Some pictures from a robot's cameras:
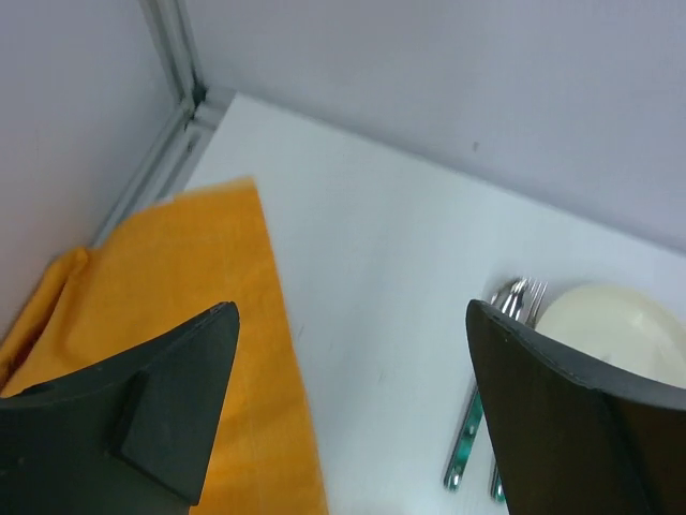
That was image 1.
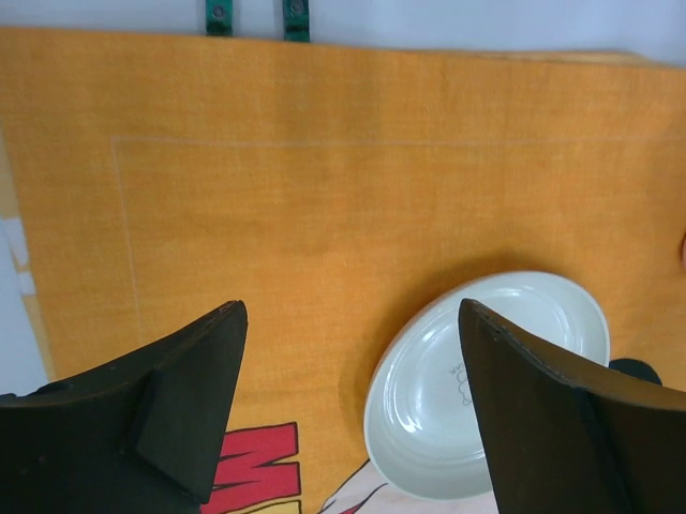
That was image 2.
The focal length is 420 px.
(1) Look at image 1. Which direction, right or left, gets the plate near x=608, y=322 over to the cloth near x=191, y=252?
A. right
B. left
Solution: B
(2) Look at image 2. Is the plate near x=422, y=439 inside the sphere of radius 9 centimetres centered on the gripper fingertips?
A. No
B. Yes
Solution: A
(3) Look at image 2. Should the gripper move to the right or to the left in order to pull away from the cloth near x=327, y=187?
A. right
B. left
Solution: A
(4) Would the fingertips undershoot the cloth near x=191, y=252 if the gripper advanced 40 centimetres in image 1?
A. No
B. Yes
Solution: A
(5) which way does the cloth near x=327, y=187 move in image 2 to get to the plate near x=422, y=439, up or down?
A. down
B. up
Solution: A
